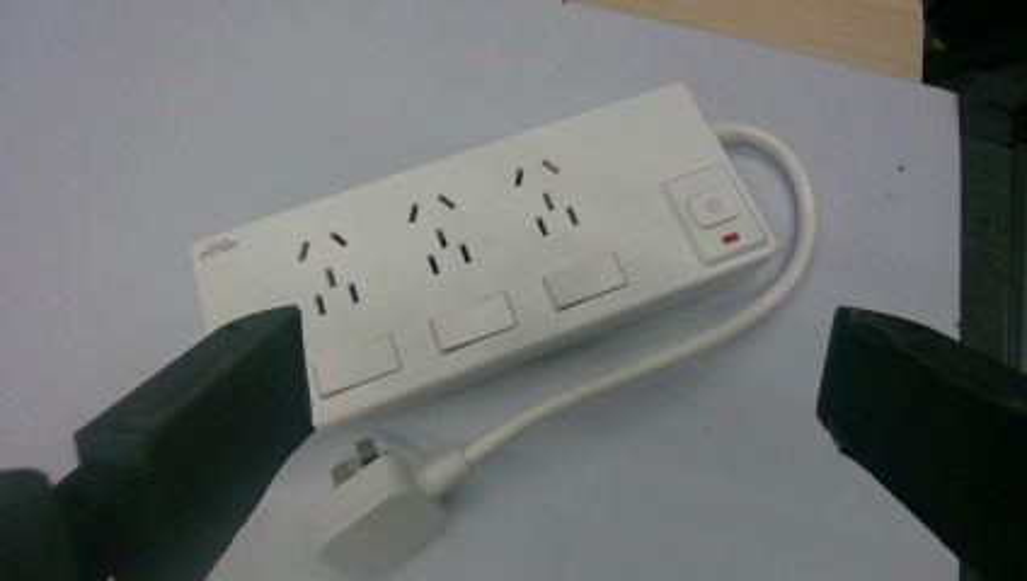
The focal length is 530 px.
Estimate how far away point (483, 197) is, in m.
0.206
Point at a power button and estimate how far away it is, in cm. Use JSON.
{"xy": [710, 206], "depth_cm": 20.2}
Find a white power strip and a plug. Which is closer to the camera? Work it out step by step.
White power strip: at (451, 269), depth ~ 19.7 cm
Plug: at (379, 514), depth ~ 16.1 cm
Depths: 16.1 < 19.7
Closer to the camera: plug
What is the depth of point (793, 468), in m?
0.198
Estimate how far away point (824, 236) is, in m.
0.228
